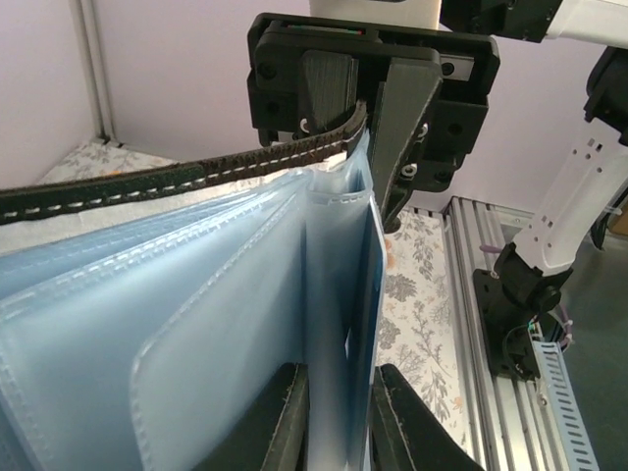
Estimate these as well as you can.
Report the depth value at pixel (415, 149). (in m)
Answer:
0.168 meters.
quick q: pixel (592, 396) farther from cam than pixel (180, 152)? Reply YES or NO.
Answer:
NO.
How far from the camera would you say pixel (297, 427) is? (in m)
Answer:
0.070 meters.
Please verify whether the lens is less than 0.3 meters from pixel (274, 81). Reply YES or NO.
Answer:
YES.
